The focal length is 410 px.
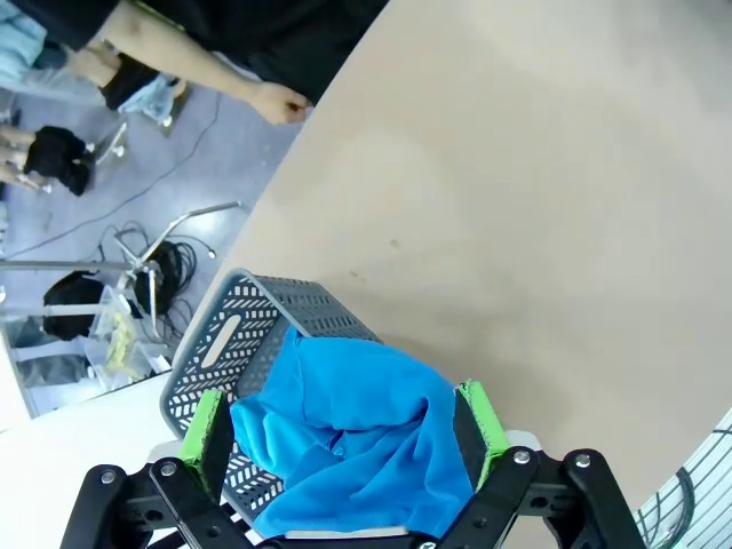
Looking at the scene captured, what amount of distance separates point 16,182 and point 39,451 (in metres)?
2.78

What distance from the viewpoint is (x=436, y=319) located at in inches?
16.90

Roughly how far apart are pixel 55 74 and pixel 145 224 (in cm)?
105.4

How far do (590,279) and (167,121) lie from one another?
208.9 centimetres

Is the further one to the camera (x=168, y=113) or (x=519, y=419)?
(x=168, y=113)

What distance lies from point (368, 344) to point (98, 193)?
8.467 feet

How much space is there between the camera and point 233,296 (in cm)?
40.5

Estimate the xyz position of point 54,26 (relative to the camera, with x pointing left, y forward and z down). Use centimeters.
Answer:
(37.8, 32.9, -30.2)

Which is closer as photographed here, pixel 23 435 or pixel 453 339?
pixel 453 339

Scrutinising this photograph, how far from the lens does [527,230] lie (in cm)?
38.7

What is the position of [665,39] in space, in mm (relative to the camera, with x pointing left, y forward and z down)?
(-322, 309, -255)

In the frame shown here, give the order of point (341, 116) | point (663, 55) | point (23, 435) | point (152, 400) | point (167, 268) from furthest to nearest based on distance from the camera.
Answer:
1. point (167, 268)
2. point (152, 400)
3. point (23, 435)
4. point (341, 116)
5. point (663, 55)

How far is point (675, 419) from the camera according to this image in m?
0.32

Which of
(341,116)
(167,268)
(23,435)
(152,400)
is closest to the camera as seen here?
(341,116)

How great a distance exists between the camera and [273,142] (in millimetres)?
1580

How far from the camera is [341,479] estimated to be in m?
0.27

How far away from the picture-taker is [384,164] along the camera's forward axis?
1.478 ft

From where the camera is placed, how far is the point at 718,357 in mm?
302

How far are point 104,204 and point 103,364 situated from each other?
955 millimetres

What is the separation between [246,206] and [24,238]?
2832 mm

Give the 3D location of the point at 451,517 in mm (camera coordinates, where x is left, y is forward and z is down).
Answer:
(-51, 219, 146)

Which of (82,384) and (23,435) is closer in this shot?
(23,435)

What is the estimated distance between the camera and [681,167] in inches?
12.47
